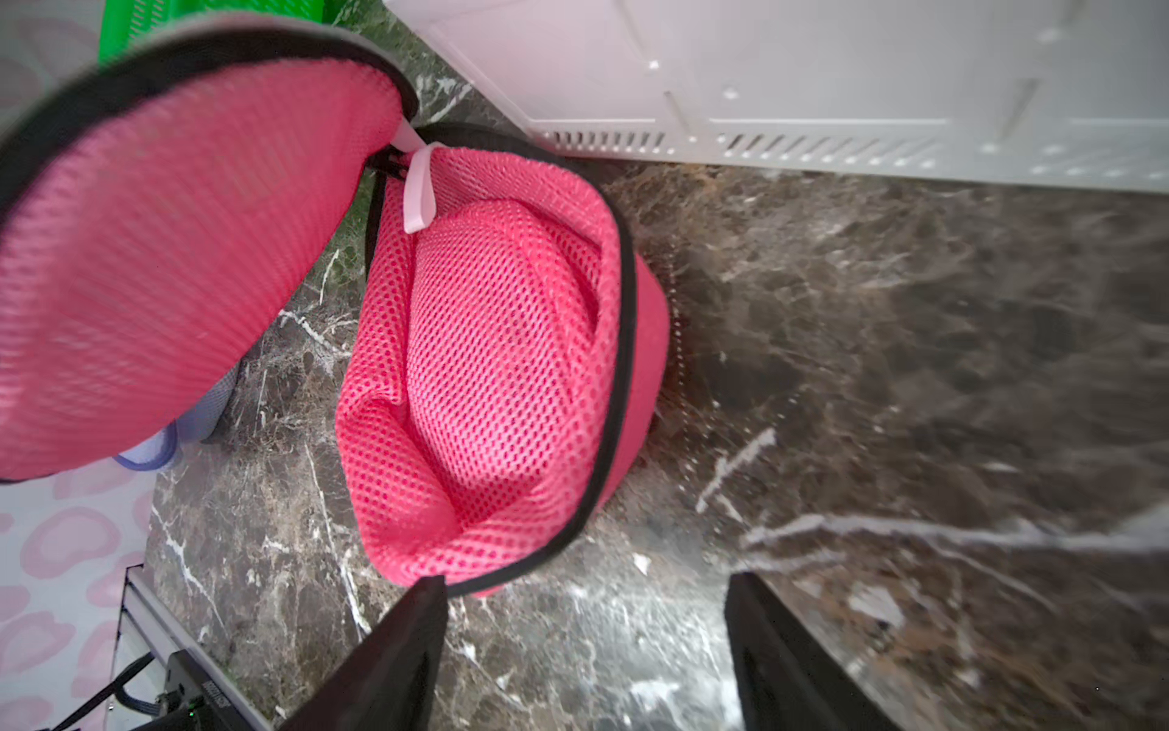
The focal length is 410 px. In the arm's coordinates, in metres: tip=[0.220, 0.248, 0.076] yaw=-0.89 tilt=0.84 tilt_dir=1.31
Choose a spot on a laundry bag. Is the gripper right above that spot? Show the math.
Laundry bag: pixel (111, 280)
Spot straight below the gripper: (682, 546)
Error right in the image ≈ -0.088 m
Error up in the image ≈ 0.069 m
Image right, in the arm's axes = (cos(yaw), sin(yaw)) = (cos(-0.89), sin(-0.89)) = (0.629, -0.777)
Image up, in the arm's axes = (-sin(yaw), cos(yaw)) = (0.777, 0.629)
Move = error right * image right + error up * image up = -0.088 * (0.629, -0.777) + 0.069 * (0.777, 0.629) = (-0.002, 0.112) m
New position = tip + move = (0.220, 0.248) + (-0.002, 0.112) = (0.218, 0.360) m
Distance to move = sqrt((-0.002)^2 + 0.112^2) = 0.112 m
Lined up (within 0.02 m)? 0.112 >= 0.02, so no
